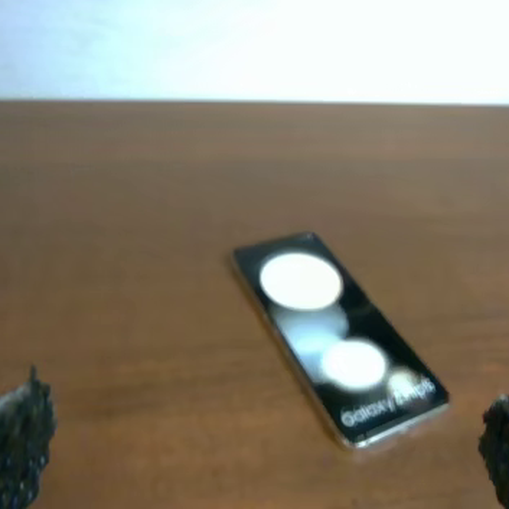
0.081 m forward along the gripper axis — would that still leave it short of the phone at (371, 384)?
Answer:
Yes.
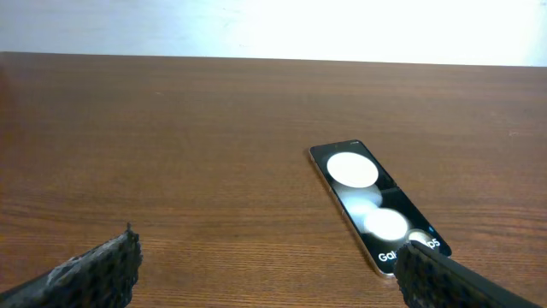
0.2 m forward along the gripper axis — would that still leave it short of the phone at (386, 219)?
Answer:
No.
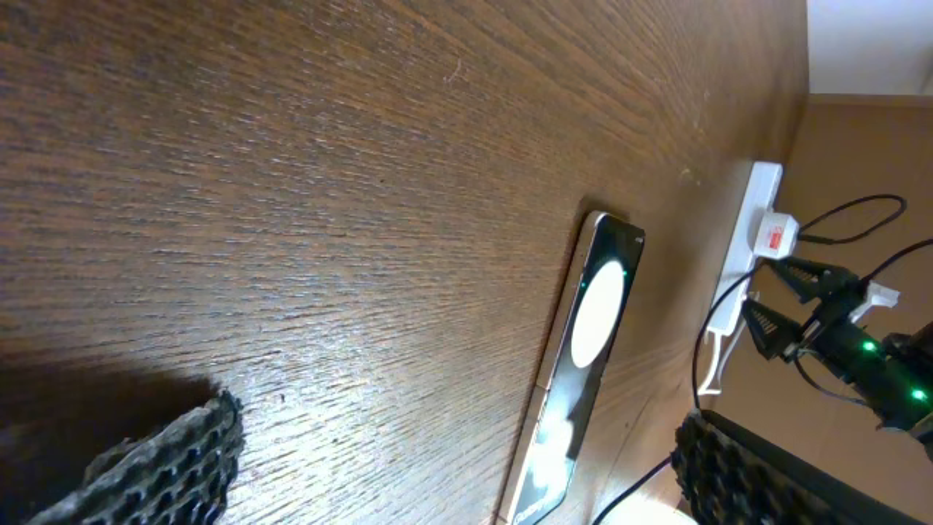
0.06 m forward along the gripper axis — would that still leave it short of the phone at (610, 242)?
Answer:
Yes.
